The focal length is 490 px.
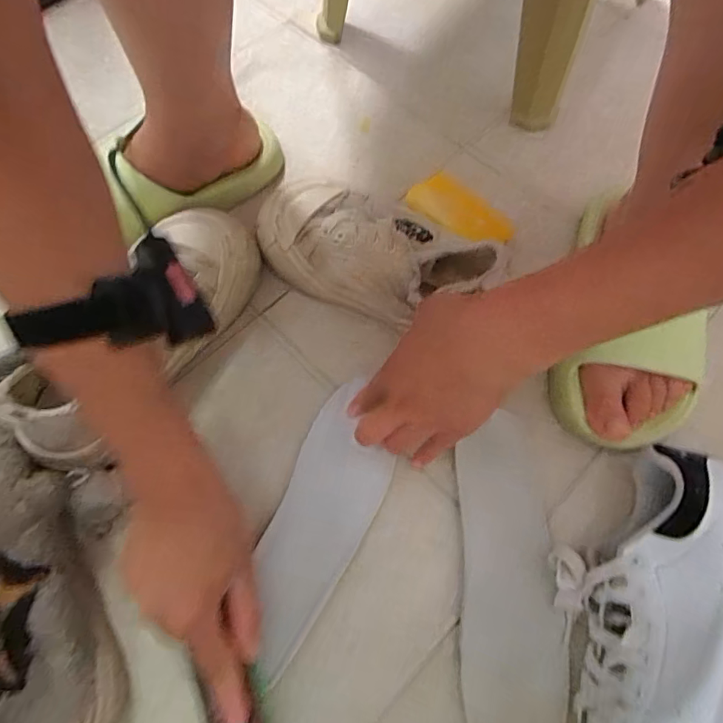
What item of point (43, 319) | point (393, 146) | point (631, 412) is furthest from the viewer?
point (393, 146)

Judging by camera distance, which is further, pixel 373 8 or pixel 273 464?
pixel 373 8

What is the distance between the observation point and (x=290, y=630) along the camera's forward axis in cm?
34.8

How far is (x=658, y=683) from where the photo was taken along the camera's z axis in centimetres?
27.9

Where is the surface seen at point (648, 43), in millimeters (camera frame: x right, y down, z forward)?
(363, -401, 614)

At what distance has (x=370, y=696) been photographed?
0.337 metres

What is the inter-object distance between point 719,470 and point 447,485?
0.186 meters

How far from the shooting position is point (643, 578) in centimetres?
31.2

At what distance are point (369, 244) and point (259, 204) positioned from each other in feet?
0.584

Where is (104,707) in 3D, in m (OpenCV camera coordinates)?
(-0.168, 0.226, 0.317)

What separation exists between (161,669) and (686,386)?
17.62 inches

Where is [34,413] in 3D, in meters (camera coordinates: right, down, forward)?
(-0.215, 0.034, 0.320)

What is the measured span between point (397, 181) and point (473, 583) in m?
0.381

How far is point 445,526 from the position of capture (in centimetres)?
38.1

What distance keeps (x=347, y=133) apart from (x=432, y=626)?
0.496 meters

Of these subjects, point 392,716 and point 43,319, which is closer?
point 43,319

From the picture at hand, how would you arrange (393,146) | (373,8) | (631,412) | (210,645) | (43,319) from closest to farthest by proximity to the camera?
(43,319) < (210,645) < (631,412) < (393,146) < (373,8)

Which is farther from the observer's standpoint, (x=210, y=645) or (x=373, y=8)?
(x=373, y=8)

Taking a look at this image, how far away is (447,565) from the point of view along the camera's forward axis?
1.212 ft

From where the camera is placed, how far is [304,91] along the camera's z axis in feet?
1.875

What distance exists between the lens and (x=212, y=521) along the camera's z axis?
0.302m

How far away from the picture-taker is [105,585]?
363mm

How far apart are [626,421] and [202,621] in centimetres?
33.4
